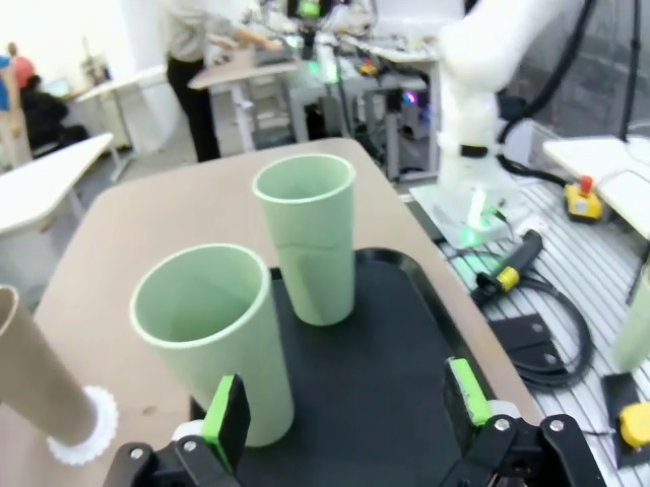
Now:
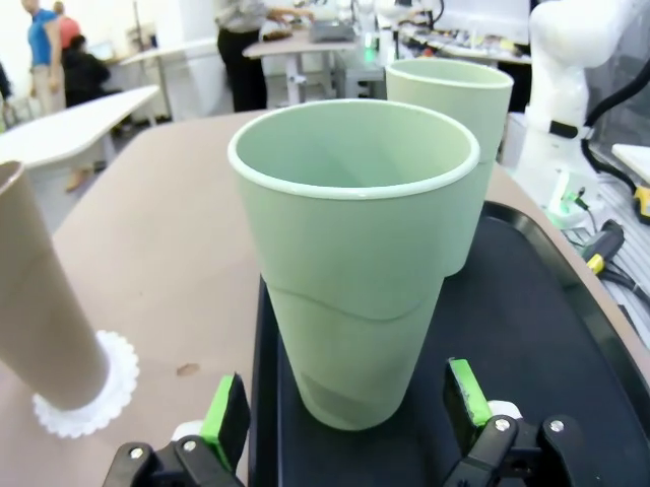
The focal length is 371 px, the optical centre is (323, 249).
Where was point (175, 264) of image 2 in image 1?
[134, 328]
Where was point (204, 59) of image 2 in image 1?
[157, 87]
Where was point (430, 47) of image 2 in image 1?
[371, 55]
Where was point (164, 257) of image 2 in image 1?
[126, 322]
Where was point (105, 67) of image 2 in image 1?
[62, 104]
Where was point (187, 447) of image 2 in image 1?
on the gripper
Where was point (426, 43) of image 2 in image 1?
[368, 50]
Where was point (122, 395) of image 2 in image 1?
[109, 431]
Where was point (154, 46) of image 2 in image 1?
[108, 79]
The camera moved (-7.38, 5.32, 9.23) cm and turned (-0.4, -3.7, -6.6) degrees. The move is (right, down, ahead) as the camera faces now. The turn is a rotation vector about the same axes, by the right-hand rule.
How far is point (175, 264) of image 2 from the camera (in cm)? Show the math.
Match in image 1: (134, 328)
Lens distortion: too large to triangulate
Depth by eye ≈ 32.7 cm
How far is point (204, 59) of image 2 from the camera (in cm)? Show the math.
Match in image 1: (157, 87)
Lens distortion: too large to triangulate
Depth by eye ≈ 321.0 cm
